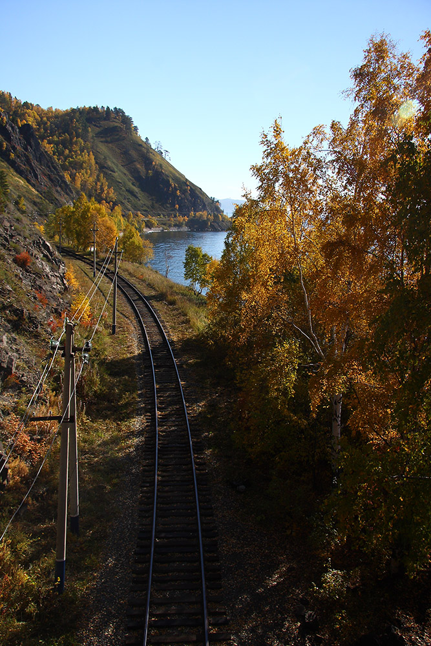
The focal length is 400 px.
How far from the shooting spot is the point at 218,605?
28.7ft

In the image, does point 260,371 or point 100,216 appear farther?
point 100,216

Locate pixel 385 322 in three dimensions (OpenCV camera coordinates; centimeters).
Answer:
(259, -1, 607)

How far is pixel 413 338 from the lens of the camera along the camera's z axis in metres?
5.91

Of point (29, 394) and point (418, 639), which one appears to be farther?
point (29, 394)

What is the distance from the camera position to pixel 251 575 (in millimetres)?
9602

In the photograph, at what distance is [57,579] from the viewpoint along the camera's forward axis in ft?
30.0

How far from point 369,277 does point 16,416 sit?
1204 cm

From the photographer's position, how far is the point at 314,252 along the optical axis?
1134cm

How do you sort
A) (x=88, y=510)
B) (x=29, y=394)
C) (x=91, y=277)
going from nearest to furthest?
(x=88, y=510) < (x=29, y=394) < (x=91, y=277)

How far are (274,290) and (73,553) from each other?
9.34 m

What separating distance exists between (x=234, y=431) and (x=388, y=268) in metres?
10.1

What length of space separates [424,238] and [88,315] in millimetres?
24643

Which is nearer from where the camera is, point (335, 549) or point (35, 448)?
point (335, 549)

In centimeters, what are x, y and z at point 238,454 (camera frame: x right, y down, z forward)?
(87, 492, 1491)

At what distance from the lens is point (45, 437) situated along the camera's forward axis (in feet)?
47.5

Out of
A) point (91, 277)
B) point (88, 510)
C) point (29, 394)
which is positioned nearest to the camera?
point (88, 510)

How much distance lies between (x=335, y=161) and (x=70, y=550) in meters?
11.7

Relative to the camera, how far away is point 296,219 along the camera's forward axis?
10922mm

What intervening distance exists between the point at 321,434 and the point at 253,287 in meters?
5.30

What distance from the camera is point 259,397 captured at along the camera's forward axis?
13500mm

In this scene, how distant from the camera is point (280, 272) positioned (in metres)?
12.5

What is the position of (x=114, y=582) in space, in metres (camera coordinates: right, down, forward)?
(-2.37, 6.06, 9.32)
